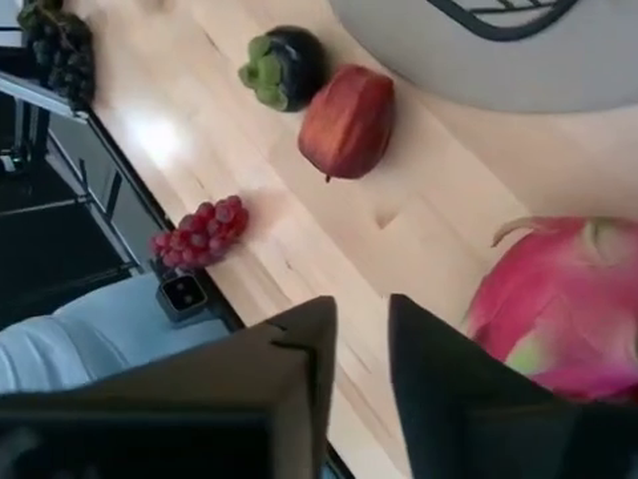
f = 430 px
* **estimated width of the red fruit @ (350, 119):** 6.0 cm
